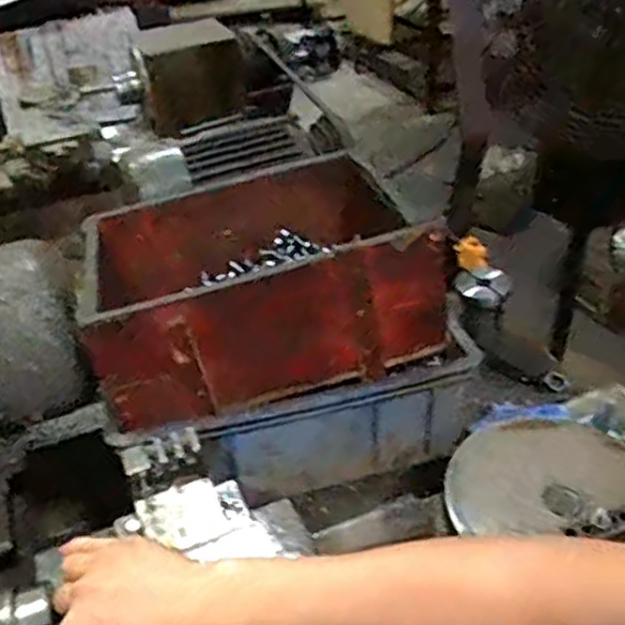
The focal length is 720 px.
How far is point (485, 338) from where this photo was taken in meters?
0.980

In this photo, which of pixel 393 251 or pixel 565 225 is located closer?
pixel 393 251

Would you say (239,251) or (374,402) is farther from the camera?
(239,251)

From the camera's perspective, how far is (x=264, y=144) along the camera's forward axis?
1.052 meters

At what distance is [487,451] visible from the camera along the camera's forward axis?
2.222 ft

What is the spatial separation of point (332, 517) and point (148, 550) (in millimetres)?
410

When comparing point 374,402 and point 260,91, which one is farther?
point 260,91

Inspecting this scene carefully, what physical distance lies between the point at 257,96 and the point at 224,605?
3.992 ft

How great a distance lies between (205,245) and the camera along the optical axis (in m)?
0.894

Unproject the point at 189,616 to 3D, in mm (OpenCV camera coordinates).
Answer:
(-66, 162, 386)

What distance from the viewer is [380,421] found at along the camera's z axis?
0.810m

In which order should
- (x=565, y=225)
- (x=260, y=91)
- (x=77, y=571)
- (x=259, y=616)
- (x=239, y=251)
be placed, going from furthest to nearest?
(x=565, y=225), (x=260, y=91), (x=239, y=251), (x=77, y=571), (x=259, y=616)

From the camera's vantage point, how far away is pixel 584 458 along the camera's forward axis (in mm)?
669

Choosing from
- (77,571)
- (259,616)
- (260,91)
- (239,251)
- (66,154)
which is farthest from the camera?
(260,91)

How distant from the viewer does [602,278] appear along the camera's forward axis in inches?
91.02

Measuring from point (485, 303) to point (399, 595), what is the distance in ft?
2.093

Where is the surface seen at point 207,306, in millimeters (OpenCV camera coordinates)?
(-102, -6, 692)

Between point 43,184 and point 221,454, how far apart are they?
0.715 metres

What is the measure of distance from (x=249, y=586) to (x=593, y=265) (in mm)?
2168

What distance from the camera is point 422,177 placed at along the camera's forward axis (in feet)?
9.126

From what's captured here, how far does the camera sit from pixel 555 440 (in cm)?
68.1

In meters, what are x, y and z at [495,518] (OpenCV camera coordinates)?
(0.152, 0.172, 0.616)

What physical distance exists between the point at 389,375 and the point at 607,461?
0.222 meters
